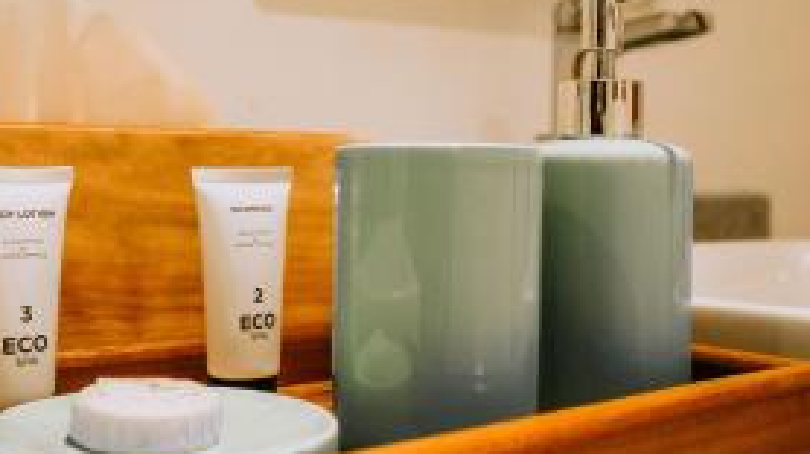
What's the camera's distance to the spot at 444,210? That's 52.5 centimeters.
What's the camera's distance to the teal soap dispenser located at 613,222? That's 58.3 centimeters.
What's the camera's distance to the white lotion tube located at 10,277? That's 56.3 centimeters.
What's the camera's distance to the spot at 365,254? That's 53.6 centimeters.
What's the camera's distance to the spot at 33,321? That's 56.7 centimeters.
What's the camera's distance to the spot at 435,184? That's 52.2 centimeters.
